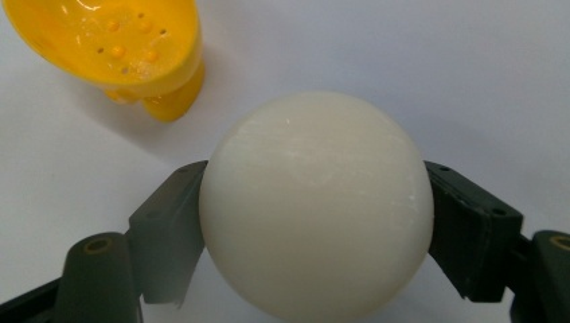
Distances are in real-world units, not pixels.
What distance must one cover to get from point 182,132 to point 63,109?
87mm

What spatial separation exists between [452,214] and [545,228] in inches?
4.27

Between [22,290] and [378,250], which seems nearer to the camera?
[378,250]

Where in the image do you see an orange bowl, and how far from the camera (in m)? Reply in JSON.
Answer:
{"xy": [110, 41], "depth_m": 0.157}

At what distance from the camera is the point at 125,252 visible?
60mm

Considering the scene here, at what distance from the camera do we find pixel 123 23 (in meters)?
0.160

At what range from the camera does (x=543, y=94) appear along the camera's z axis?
0.160 m

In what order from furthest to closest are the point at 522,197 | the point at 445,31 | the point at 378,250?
the point at 445,31 → the point at 522,197 → the point at 378,250

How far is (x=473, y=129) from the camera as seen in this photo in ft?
0.521

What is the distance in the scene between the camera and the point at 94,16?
0.535ft

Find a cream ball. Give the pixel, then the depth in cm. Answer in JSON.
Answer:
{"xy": [316, 206], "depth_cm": 7.1}

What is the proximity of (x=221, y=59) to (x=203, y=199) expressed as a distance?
134 millimetres

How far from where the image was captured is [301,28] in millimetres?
189

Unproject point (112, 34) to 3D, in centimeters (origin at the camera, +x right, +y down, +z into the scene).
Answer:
(-9.4, -6.9, 15.9)

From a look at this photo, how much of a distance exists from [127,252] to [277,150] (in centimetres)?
4.0

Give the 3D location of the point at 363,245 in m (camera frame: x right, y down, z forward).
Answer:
(0.019, 0.020, 0.071)

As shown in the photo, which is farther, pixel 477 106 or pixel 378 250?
pixel 477 106

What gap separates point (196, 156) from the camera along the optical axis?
0.172m

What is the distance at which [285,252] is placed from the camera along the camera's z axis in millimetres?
72
